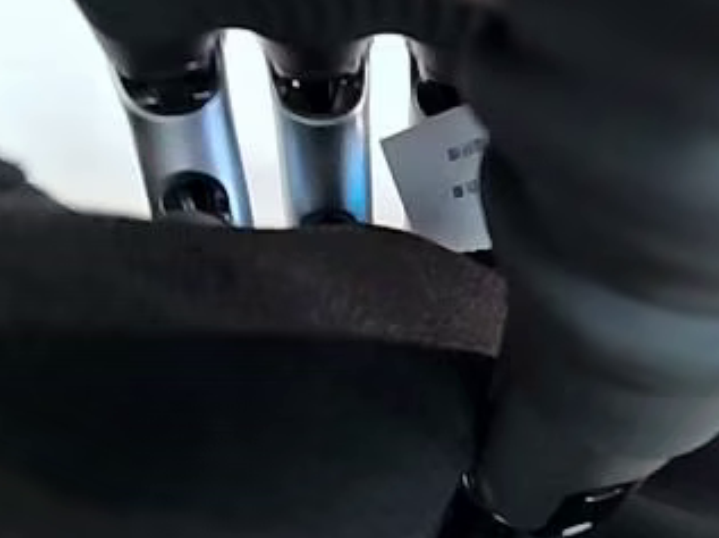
### how far away is the spot at pixel column 178, row 368 from the camera in this shot
Reply in plain English.
By my estimate, the spot at pixel column 178, row 368 is 9.4 cm from the camera.

### how far away is the spot at pixel column 295, row 502 from the camera in this shot
Reply in plain English.
By my estimate, the spot at pixel column 295, row 502 is 8.6 cm from the camera.

### how far away is the spot at pixel column 579, row 323 from the camera in this shot
Reply in plain English.
By my estimate, the spot at pixel column 579, row 323 is 7.0 cm from the camera.

### how far away is the spot at pixel column 622, row 21 from the camera in this shot
Reply in plain English.
By my estimate, the spot at pixel column 622, row 21 is 5.4 cm from the camera.

### how far away is the spot at pixel column 511, row 284 from the camera in this shot
Reply in plain English.
By my estimate, the spot at pixel column 511, row 284 is 7.6 cm from the camera.

